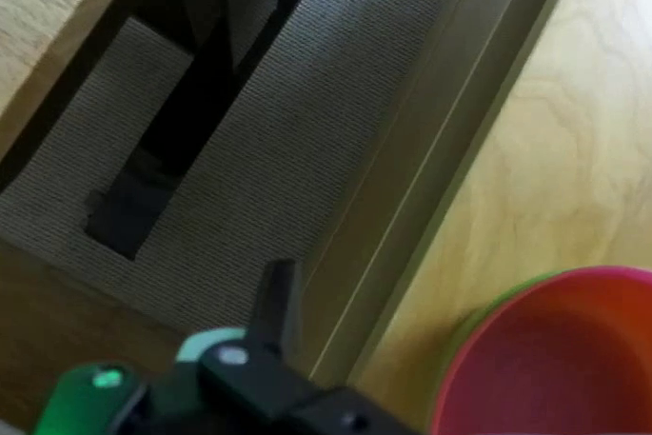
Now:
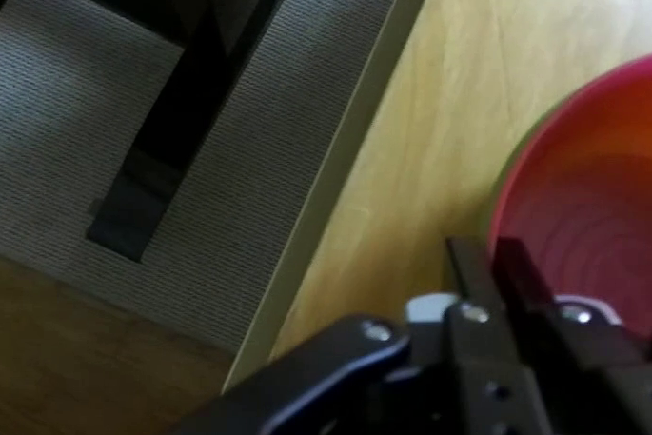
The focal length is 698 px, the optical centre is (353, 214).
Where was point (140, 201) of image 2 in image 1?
[137, 201]
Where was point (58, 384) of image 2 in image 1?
[42, 362]
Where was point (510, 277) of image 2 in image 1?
on the gripper
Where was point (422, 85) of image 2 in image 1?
[448, 264]
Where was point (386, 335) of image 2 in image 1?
on the gripper
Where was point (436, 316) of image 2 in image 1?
on the gripper
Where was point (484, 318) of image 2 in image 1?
on the gripper
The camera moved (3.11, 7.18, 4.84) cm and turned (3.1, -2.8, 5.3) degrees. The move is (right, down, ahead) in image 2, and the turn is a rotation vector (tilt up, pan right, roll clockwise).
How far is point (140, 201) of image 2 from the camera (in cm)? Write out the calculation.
In image 1: (137, 201)
Lens distortion: small
Corrected for the turn = (137, 201) rotated by (-3.1, 2.8, -5.3) degrees = (175, 257)
Disparity in y = 257 − 201 = 56 px
Pixels from centre = 257 − 214 = 43 px
Depth = (focal length × move down − pixels from centre × move ahead) ÷ disparity = (698 × 7.18 − 43 × 4.84) ÷ 56 = (5011.64 − 208.12) ÷ 56 = 4803.52 ÷ 56 = 85.8 cm
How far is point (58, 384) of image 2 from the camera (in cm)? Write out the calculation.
In image 1: (42, 362)
Lens distortion: small
Corrected for the turn = (42, 362) rotated by (-3.1, 2.8, -5.3) degrees = (94, 425)
Disparity in y = 425 − 384 = 41 px
Pixels from centre = 425 − 214 = 211 px
Depth = (focal length × move down − pixels from centre × move ahead) ÷ disparity = (698 × 7.18 − 211 × 4.84) ÷ 41 = (5011.64 − 1021.24) ÷ 41 = 3990.4 ÷ 41 = 97.3 cm
